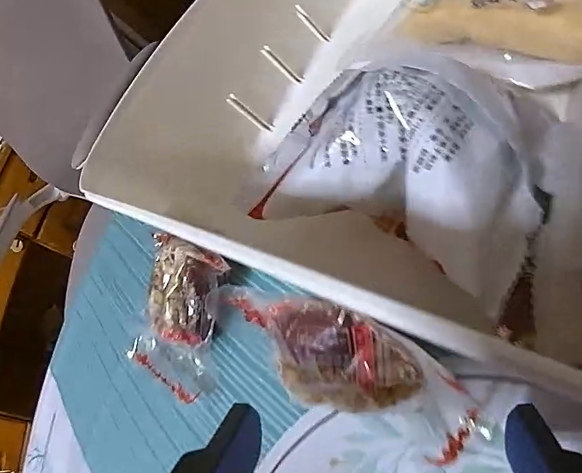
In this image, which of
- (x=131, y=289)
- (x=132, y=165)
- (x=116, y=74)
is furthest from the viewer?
(x=116, y=74)

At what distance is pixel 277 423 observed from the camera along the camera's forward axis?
0.15m

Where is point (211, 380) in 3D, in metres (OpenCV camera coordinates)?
(-0.039, 0.065, 0.188)

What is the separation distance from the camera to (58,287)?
141.9cm

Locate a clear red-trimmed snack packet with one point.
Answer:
[347,355]

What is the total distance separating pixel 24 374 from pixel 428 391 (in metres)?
1.50

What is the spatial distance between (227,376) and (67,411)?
0.637 feet

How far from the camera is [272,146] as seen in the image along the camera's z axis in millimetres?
230

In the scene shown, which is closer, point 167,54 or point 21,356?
point 167,54

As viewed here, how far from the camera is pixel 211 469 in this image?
7.9 cm

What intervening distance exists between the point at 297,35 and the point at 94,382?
0.854 feet

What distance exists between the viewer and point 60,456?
271 mm

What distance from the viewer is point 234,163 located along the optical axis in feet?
0.76

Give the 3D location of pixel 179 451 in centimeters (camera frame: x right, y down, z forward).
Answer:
(-5.9, 10.1, 18.4)

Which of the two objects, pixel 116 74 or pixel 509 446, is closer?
pixel 509 446

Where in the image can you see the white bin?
[215, 229]

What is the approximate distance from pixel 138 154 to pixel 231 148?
2.15 inches

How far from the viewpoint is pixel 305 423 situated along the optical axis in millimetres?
147

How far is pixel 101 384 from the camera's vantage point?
0.840 ft
